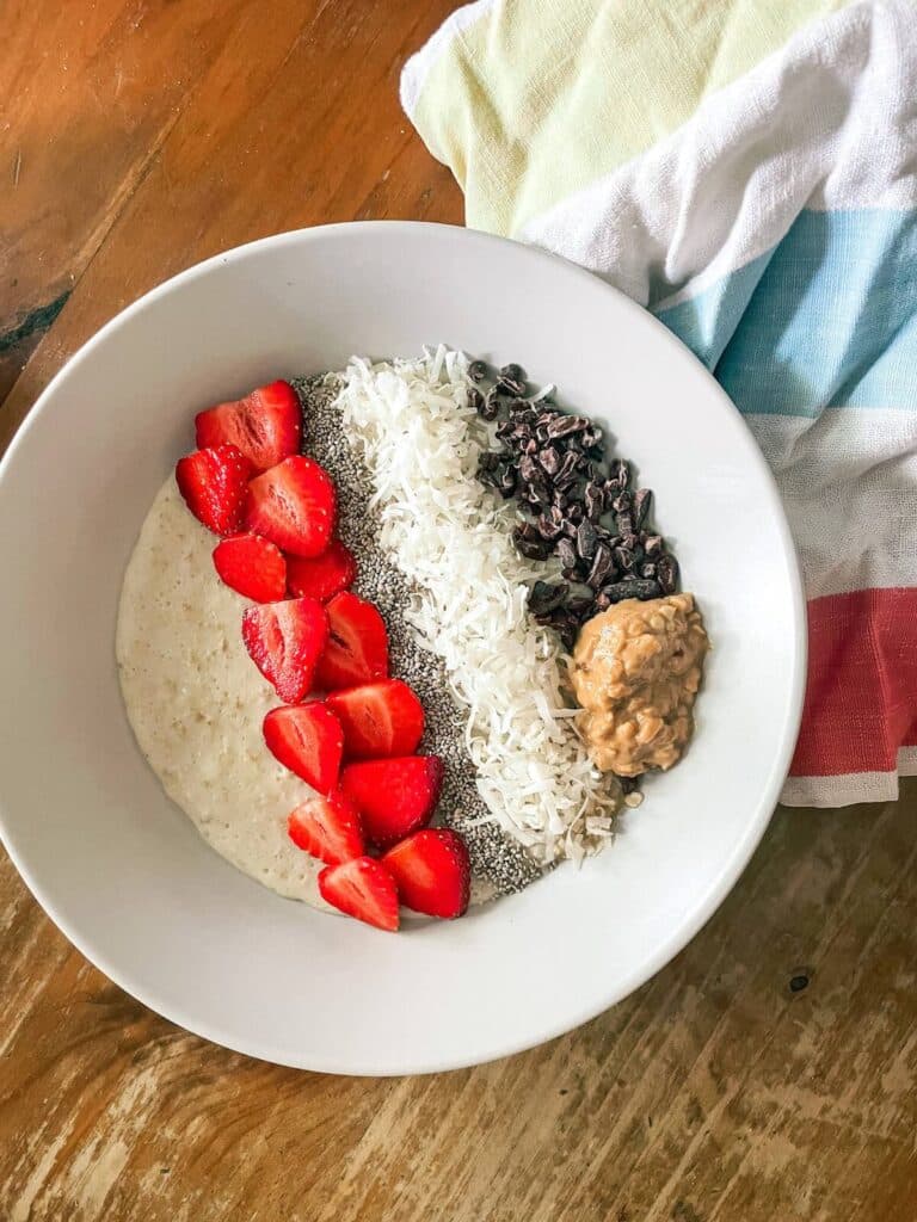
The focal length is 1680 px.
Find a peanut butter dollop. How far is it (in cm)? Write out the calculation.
Position in the image: (640, 682)
Edge pixels: (620, 775), (656, 599)
Size in the image = sqrt((656 - 620)**2 + (775 - 599)**2) = 180 px
True size ~ 4.6 cm
Depth = focal length * true size / size in the image = 1680 * 4.6 / 180 = 42.9 cm
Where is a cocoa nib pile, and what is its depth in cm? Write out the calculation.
Position in the image: (568, 505)
Edge pixels: (480, 360), (622, 598)
Size in the image = sqrt((622 - 480)**2 + (598 - 360)**2) = 277 px
True size ~ 7.3 cm
Depth = focal length * true size / size in the image = 1680 * 7.3 / 277 = 44.3 cm
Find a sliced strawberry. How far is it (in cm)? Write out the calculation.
Position in the image: (256, 424)
Edge pixels: (196, 430), (301, 420)
Size in the image = sqrt((301 - 196)**2 + (430 - 420)**2) = 105 px
True size ~ 2.9 cm
Depth = focal length * true size / size in the image = 1680 * 2.9 / 105 = 46.4 cm
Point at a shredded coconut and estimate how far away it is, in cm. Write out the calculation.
Position in the image: (475, 603)
Edge pixels: (388, 364), (574, 859)
Size in the image = sqrt((574 - 388)**2 + (859 - 364)**2) = 529 px
True size ~ 14.0 cm
Depth = focal length * true size / size in the image = 1680 * 14.0 / 529 = 44.5 cm
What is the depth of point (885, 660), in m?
0.448
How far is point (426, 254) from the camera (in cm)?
43.3
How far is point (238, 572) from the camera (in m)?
0.456
